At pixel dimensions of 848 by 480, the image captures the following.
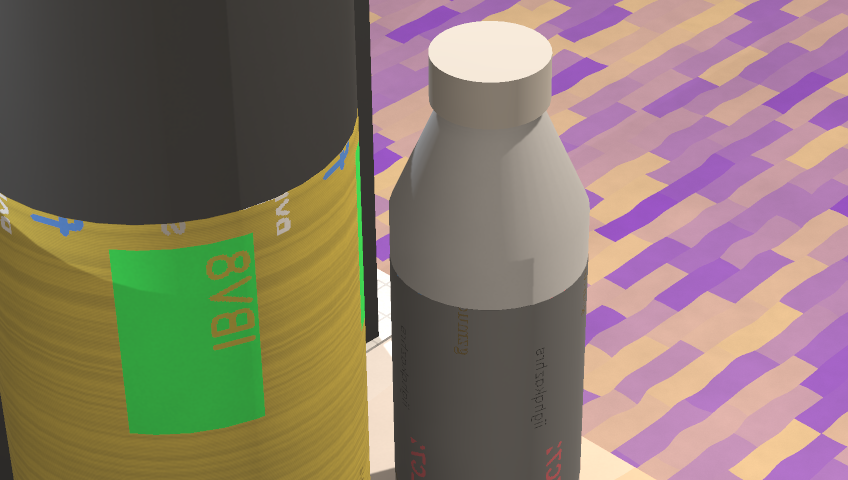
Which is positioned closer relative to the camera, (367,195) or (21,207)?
(21,207)

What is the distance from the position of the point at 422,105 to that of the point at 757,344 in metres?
0.442

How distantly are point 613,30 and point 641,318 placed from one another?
46.0 cm

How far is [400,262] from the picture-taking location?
0.547m

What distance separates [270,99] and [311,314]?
59mm

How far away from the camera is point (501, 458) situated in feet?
1.856

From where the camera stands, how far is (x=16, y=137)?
447 mm

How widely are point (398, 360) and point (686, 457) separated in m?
1.022

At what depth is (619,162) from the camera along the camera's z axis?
1.886 m

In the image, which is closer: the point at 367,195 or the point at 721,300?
the point at 367,195

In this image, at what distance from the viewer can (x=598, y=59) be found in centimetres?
203.3

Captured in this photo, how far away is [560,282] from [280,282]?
0.097 metres

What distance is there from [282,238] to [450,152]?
0.077 m

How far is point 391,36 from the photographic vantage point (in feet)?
6.804

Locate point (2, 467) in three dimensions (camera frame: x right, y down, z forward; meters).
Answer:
(-0.112, 0.061, 0.580)

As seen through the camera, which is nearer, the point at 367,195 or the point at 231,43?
the point at 231,43

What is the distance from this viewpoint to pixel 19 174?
0.452 meters

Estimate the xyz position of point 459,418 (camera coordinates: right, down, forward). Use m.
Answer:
(0.009, 0.046, 0.559)

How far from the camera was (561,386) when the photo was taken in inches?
22.13

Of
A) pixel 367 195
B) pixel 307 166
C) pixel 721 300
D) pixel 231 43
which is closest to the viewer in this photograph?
pixel 231 43

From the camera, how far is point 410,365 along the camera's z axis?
561 millimetres

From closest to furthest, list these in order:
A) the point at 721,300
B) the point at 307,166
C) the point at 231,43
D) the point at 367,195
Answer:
1. the point at 231,43
2. the point at 307,166
3. the point at 367,195
4. the point at 721,300

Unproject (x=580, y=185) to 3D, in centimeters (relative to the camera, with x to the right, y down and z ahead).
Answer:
(3.9, -1.4, 54.7)
